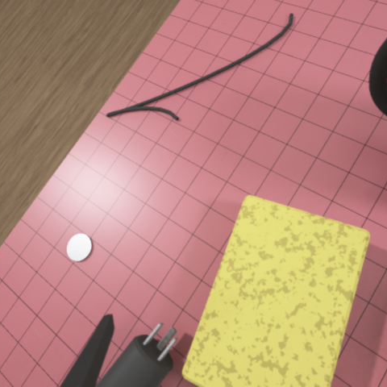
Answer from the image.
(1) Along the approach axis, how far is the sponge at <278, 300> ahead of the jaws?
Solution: 5.7 cm
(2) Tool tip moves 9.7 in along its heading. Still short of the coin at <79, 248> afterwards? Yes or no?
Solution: No
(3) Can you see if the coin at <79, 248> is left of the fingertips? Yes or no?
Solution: Yes
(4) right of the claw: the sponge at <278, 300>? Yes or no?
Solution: Yes
